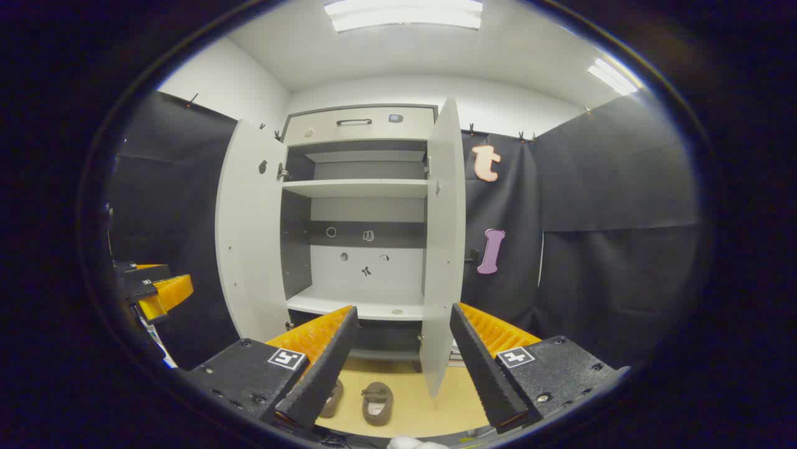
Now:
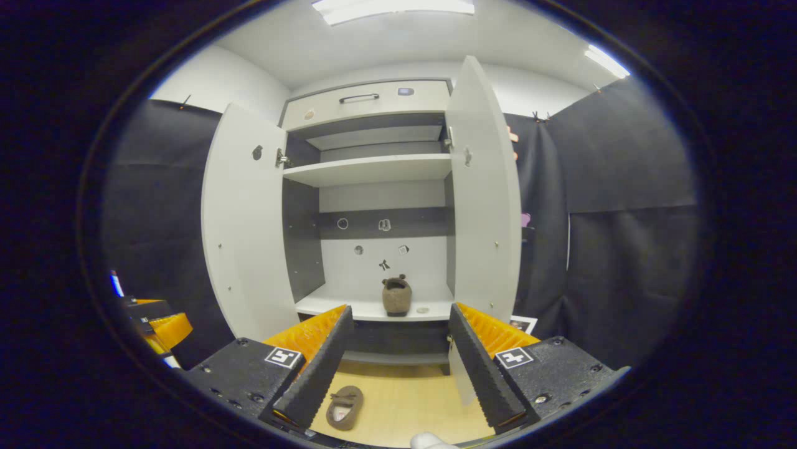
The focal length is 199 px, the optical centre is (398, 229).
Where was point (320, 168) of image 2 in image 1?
[316, 184]
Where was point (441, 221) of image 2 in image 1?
[419, 236]
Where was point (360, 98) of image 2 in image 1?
[355, 122]
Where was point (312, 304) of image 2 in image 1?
[301, 302]
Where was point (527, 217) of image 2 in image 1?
[501, 234]
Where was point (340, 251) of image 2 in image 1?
[327, 256]
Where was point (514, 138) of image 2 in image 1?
[497, 159]
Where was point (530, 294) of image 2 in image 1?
[501, 305]
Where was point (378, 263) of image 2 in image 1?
[361, 269]
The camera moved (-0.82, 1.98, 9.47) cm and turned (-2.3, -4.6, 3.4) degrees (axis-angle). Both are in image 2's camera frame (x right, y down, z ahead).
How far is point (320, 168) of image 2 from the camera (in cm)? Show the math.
In image 1: (316, 184)
Lens distortion: too large to triangulate
Depth by eye ≈ 47.0 cm
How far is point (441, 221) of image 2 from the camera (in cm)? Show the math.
In image 1: (419, 236)
Lens distortion: small
Corrected for the turn = (419, 236) rotated by (2.3, 4.6, -3.4) degrees = (435, 226)
Disparity in x = 435 - 441 = -6 px, too small to triangulate
Depth by eye ≈ 74.2 cm
